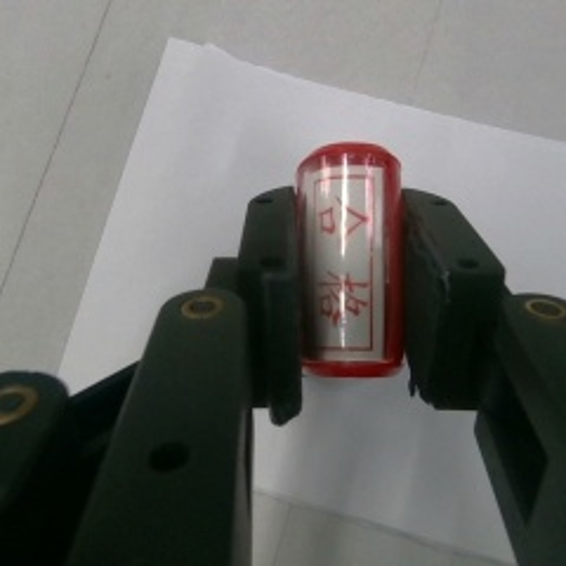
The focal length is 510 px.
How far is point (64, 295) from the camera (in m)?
0.137
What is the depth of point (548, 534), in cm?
6.4
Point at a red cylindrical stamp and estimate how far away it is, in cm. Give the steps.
Position in the image: (350, 170)
Opposite edges: (348, 142), (351, 376)
Apparent size = √((351 − 348)² + (376 − 142)²) = 234 px
Actual size ≈ 4.8 cm
Distance from the camera = focal length × actual size ÷ apparent size = 510 × 4.8 ÷ 234 = 10.5 cm
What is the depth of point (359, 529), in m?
0.127
